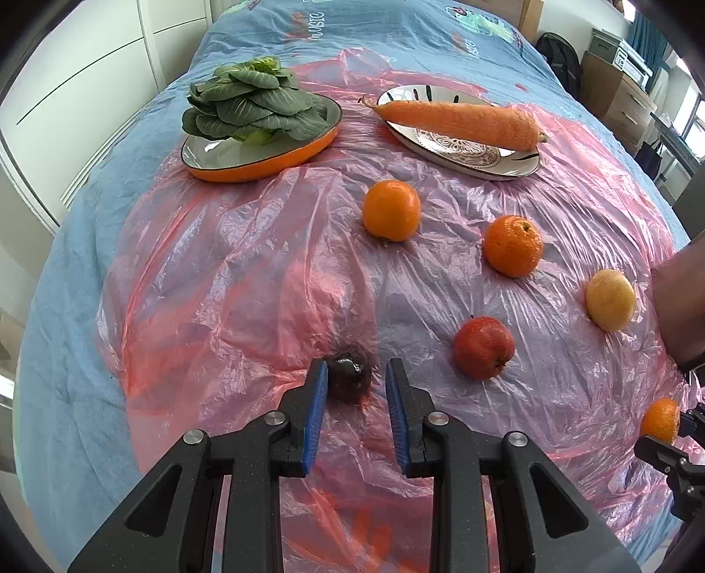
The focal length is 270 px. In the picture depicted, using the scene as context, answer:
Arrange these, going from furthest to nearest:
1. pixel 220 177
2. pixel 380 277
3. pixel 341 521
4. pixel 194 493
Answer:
pixel 220 177, pixel 380 277, pixel 341 521, pixel 194 493

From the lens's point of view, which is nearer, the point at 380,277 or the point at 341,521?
the point at 341,521

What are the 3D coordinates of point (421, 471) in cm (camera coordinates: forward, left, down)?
(6.4, -1.9, 5.0)

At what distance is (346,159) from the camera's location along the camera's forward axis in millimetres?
212

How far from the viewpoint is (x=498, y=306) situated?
155mm

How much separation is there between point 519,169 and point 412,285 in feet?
0.645

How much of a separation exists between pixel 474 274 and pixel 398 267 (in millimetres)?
52

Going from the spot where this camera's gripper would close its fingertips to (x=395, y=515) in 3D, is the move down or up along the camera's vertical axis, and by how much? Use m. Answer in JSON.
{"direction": "down", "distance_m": 0.071}

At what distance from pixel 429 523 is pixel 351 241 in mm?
170

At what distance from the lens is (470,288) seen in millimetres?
161

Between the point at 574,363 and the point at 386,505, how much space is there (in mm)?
151

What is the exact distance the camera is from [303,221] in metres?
0.170

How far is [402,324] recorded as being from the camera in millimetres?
147

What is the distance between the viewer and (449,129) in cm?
21.3

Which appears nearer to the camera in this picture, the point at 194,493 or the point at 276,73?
the point at 194,493

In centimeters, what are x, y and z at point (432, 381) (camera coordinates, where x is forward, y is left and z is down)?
(13.4, -4.1, 4.4)

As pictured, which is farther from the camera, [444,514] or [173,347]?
[173,347]

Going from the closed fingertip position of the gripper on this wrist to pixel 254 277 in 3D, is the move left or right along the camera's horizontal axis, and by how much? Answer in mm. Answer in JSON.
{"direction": "left", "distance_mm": 55}

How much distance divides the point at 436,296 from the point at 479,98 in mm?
340

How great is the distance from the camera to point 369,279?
158 mm

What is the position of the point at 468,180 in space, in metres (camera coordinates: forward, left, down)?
(0.207, -0.100, -0.102)

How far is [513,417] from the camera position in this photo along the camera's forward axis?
12.4 cm

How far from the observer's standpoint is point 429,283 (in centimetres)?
16.2

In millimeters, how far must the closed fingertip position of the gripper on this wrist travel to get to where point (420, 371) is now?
36

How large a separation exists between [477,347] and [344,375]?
2.63 inches

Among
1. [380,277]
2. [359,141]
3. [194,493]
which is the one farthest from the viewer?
[359,141]

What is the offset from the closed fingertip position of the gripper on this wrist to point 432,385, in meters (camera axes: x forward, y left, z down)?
(0.002, -0.041, 0.012)
